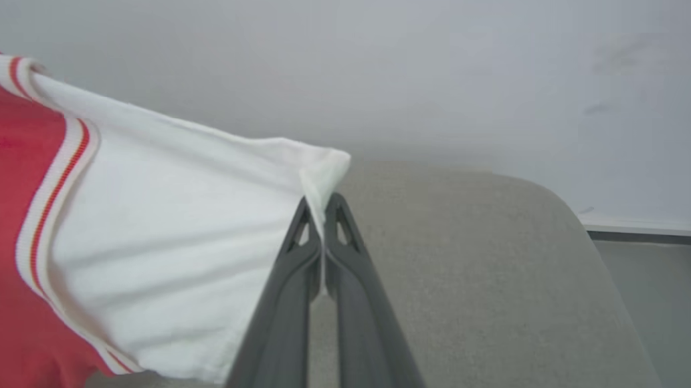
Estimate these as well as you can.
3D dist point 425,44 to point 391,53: 0.047 m
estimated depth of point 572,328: 0.322 m
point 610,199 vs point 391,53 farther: point 610,199
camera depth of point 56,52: 0.436 m
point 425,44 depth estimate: 0.448 m
